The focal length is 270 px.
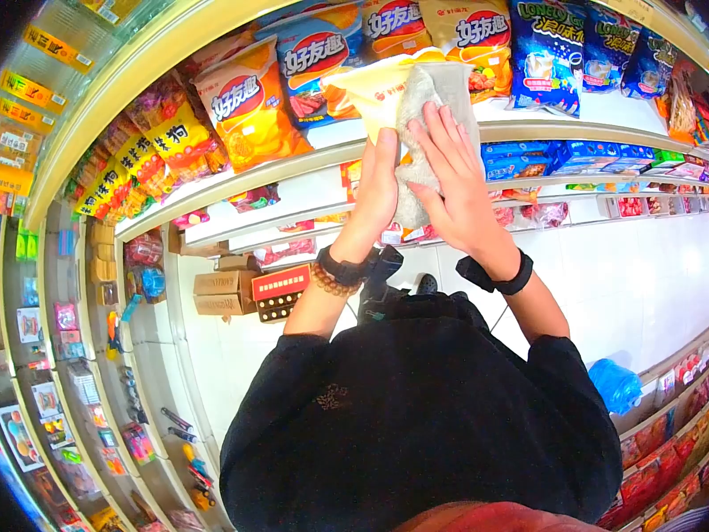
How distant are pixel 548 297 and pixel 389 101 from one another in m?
0.339

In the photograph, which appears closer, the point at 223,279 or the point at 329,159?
the point at 329,159

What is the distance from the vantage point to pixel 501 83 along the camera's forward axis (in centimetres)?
32.6

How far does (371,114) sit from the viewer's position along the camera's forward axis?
245mm

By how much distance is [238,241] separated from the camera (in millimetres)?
1179

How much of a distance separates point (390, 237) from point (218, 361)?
1.669m

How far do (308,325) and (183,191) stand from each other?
0.441 metres

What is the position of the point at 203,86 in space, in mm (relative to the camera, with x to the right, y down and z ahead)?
(-243, -285, 314)

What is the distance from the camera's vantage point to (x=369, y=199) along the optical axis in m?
0.287

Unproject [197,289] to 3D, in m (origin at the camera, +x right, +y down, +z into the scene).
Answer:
(-0.971, 0.143, 1.487)

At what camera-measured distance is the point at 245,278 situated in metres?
1.468

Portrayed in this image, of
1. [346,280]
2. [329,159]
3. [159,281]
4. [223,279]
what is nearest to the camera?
[346,280]

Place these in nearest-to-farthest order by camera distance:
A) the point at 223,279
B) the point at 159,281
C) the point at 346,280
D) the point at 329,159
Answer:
the point at 346,280, the point at 329,159, the point at 223,279, the point at 159,281

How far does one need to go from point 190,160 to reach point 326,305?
0.373 meters

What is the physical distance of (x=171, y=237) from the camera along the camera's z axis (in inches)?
47.26

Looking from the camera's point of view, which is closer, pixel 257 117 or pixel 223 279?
pixel 257 117

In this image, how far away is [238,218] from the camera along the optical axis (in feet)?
3.015

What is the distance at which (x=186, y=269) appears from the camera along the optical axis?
191.2 cm

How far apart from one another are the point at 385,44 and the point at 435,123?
20.7 cm

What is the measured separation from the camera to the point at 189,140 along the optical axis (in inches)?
15.32

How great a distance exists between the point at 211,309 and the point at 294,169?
1.310 m

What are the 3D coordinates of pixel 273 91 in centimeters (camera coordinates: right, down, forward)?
(-12.6, -26.9, 34.5)

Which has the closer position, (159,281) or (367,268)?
(367,268)
